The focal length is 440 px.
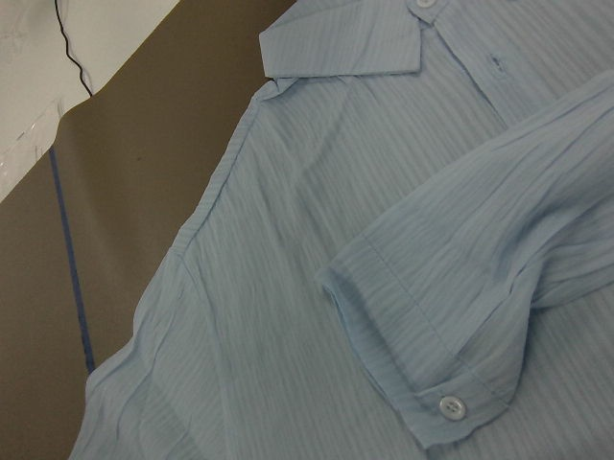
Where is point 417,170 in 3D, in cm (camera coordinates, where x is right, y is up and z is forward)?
(6.4, 3.4, 26.0)

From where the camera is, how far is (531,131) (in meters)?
0.225

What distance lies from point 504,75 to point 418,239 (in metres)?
0.101

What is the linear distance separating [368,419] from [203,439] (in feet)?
0.417

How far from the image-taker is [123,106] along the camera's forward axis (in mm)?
438

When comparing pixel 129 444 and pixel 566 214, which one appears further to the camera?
pixel 129 444

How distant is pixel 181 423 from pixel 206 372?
0.137 ft

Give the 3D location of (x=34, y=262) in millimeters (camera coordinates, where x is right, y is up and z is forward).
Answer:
(-293, -36, 474)

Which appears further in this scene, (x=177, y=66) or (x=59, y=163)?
(x=59, y=163)

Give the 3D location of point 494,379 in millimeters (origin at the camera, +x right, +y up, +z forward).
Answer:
(87, -71, 208)

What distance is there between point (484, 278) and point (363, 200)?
0.087 metres

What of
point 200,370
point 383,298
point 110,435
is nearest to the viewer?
point 383,298

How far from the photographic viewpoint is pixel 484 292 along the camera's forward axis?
0.719 feet

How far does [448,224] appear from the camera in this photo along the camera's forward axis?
0.239 meters

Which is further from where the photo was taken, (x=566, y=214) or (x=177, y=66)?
(x=177, y=66)

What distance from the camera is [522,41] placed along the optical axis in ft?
0.791

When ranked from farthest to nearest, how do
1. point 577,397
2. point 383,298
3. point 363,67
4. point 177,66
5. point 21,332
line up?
point 21,332
point 177,66
point 363,67
point 383,298
point 577,397

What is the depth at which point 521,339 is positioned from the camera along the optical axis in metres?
0.202

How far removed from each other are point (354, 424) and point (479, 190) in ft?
0.480

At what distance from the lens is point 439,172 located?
0.821ft

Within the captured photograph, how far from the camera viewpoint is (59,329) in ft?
1.395

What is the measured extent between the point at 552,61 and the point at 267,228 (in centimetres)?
19.6

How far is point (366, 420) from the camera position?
0.247 m
